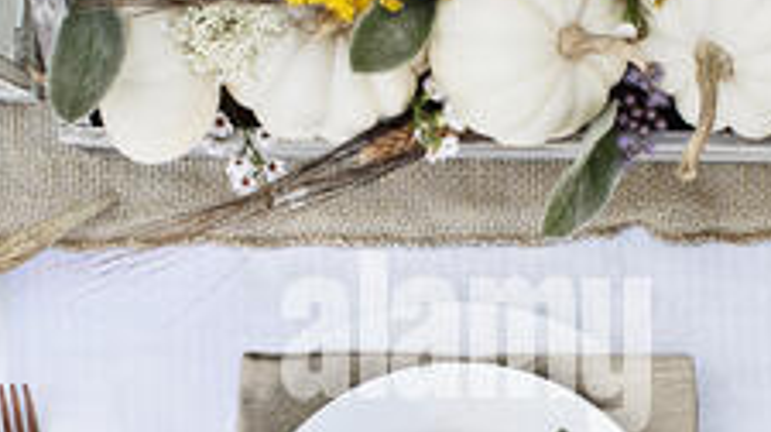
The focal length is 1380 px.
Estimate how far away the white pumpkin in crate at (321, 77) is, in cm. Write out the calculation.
Edges: (224, 86), (417, 86)
Actual span ≈ 9.6 cm
Span in pixels = 417 − 224 = 193 px
Distance from the camera = focal length × actual span / span in pixels = 1380 × 9.6 / 193 = 68.6 cm
